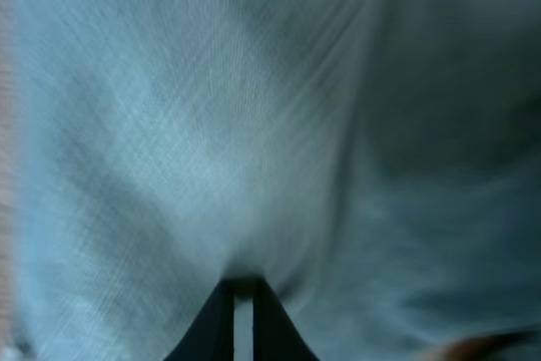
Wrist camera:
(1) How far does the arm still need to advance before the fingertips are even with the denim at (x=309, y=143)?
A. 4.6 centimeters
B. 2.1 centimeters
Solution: B
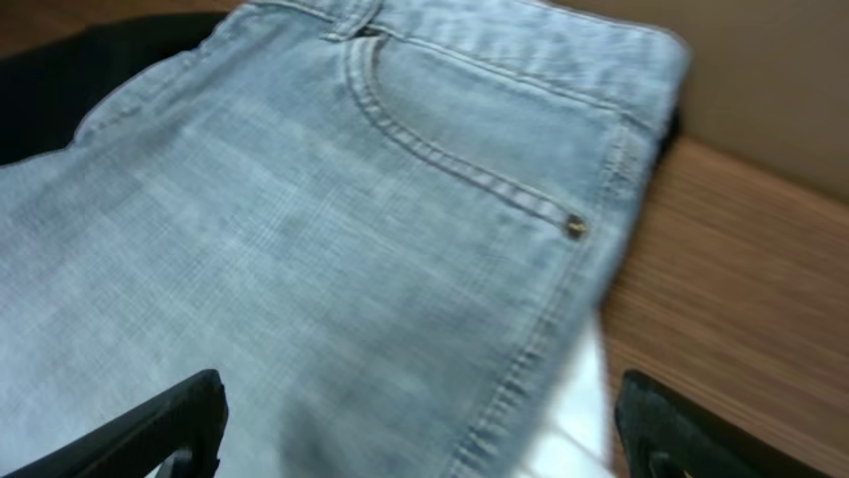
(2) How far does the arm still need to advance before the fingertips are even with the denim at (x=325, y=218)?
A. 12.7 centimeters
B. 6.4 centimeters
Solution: B
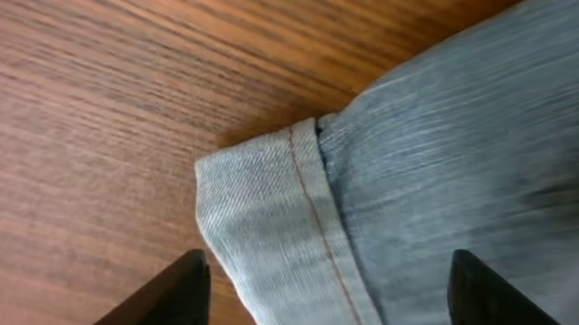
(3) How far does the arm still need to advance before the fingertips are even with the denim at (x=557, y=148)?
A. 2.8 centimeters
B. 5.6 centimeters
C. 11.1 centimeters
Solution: A
